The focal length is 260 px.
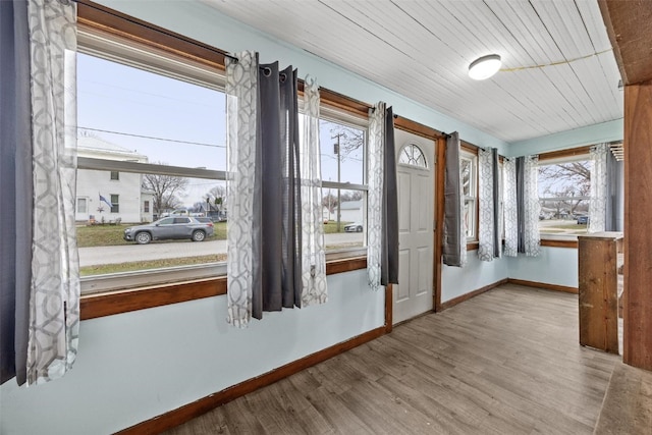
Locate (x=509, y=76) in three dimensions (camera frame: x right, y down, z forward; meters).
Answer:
(1.70, -1.30, 2.41)

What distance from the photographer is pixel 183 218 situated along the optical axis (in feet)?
5.48

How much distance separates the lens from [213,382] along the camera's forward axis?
1.66 meters

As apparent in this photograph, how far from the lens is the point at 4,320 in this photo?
107 cm

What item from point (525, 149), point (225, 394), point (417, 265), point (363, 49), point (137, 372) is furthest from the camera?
point (525, 149)

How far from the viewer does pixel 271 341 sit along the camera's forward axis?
190cm

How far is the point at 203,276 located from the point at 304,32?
1.80 m

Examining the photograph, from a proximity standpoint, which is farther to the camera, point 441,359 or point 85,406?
point 441,359

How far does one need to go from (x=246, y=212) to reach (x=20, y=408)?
132 cm

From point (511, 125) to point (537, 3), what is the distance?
2.54 metres

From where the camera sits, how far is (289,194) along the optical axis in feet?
5.96

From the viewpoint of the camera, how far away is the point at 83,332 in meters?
1.29

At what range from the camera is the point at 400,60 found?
85.3 inches

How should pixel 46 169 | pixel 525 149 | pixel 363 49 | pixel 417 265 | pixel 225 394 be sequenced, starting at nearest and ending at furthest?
pixel 46 169
pixel 225 394
pixel 363 49
pixel 417 265
pixel 525 149

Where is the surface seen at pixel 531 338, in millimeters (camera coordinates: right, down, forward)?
(1980, 1170, 2523)

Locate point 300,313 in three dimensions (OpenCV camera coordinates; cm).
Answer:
(-20, 75, 205)

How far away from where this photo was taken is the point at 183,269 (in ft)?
5.33

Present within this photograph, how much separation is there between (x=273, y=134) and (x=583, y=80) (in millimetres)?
2976

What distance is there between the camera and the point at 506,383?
6.08 feet

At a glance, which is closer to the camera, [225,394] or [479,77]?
[225,394]

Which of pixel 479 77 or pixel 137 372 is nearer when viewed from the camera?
pixel 137 372

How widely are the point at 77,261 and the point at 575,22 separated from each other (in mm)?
3210

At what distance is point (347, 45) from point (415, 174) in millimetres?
1580
